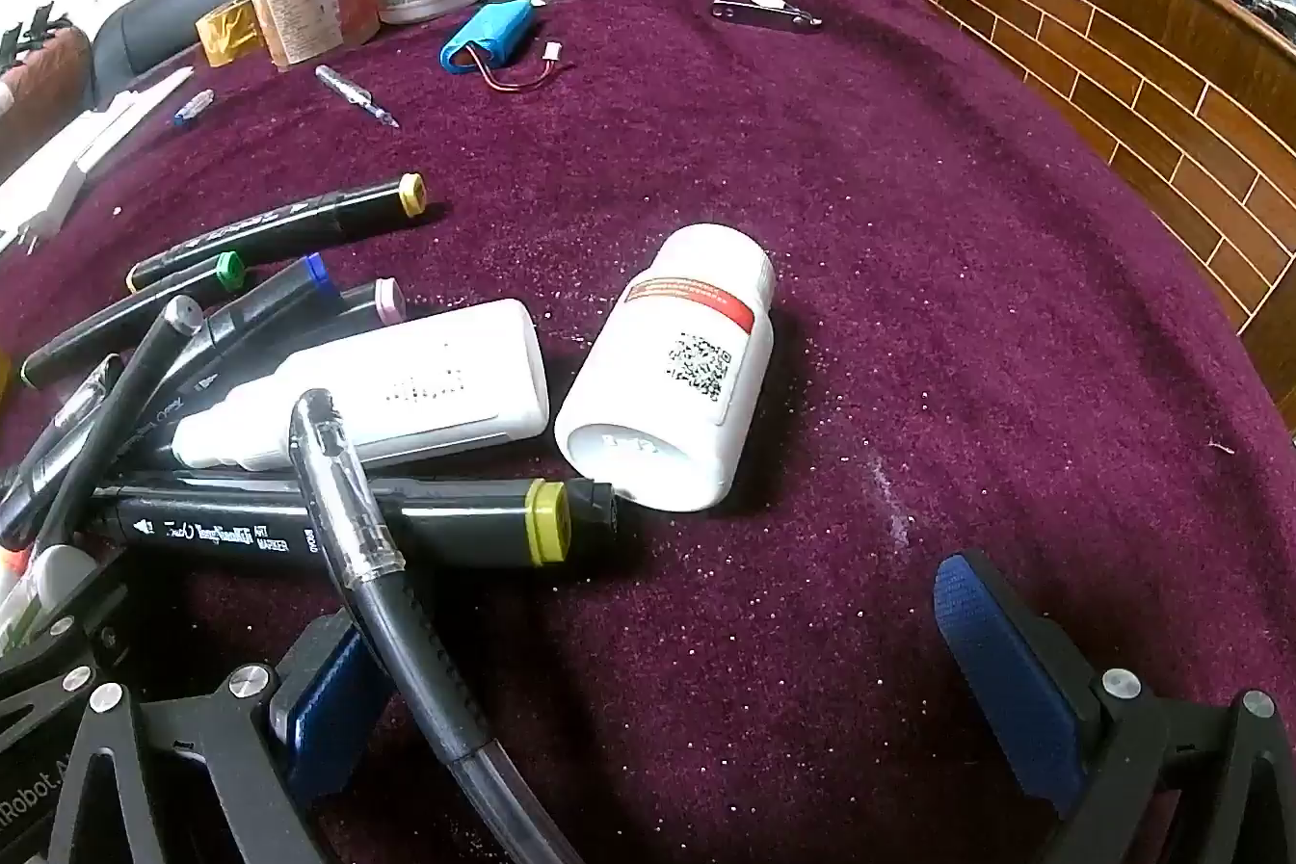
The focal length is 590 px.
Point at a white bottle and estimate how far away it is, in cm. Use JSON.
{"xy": [656, 411], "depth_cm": 9.6}
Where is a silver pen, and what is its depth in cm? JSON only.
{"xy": [330, 77], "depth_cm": 25.9}
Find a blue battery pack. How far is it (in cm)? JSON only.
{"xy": [501, 25], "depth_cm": 24.9}
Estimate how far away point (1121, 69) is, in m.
0.530
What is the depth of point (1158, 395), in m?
0.130
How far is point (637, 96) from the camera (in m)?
0.223
